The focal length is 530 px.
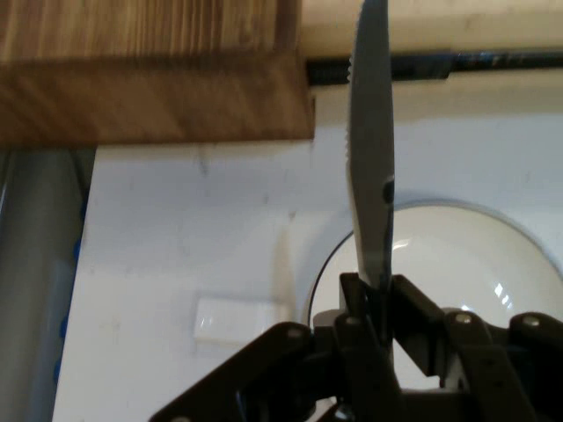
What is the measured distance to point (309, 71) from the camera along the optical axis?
0.397m

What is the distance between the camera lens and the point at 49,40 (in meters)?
0.363

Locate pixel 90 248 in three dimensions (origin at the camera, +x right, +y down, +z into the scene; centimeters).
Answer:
(-16.5, 3.3, 46.1)

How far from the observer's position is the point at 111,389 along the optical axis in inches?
16.62

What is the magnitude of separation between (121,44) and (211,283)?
19.4 cm

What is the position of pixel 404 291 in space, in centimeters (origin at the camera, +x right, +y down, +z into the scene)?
(3.7, 2.4, 16.0)

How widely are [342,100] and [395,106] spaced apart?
4.5 cm

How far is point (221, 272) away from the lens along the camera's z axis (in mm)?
436

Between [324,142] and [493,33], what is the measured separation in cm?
15.5

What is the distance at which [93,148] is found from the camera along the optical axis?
1.634ft

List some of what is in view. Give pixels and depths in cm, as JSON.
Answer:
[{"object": "white plate", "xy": [457, 255], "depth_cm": 40.3}, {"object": "knife", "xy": [369, 141], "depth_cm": 15.3}, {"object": "wooden box", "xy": [150, 79], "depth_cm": 37.3}]

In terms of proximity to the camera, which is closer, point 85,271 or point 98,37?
point 98,37

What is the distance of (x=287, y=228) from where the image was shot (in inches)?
17.25

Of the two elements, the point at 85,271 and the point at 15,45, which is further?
the point at 85,271

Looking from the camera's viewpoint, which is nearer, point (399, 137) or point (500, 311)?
point (500, 311)

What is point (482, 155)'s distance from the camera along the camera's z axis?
1.412 feet

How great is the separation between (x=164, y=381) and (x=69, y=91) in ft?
0.762

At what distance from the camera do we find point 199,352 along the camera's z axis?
1.376 ft
